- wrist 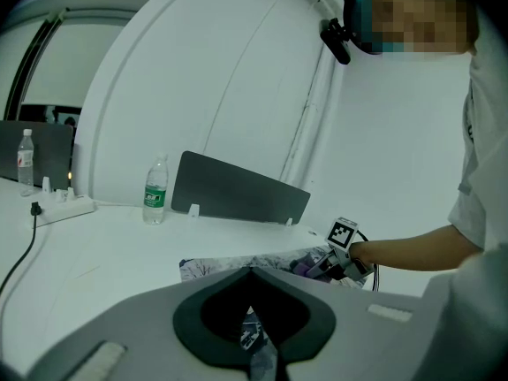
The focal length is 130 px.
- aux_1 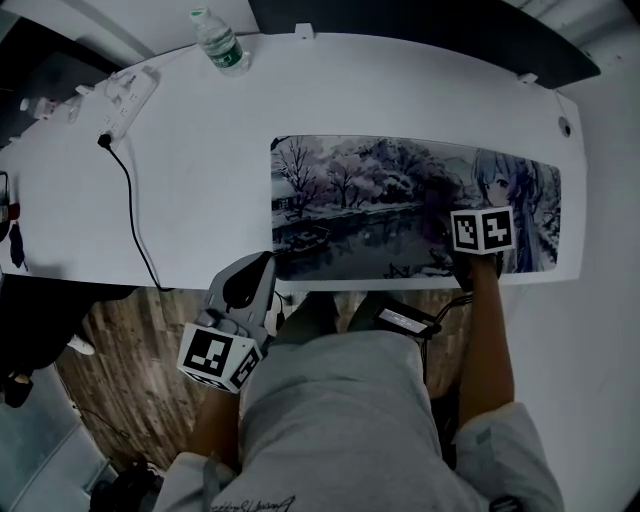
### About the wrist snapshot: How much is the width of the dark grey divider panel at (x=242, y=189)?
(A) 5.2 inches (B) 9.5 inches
(B) 9.5 inches

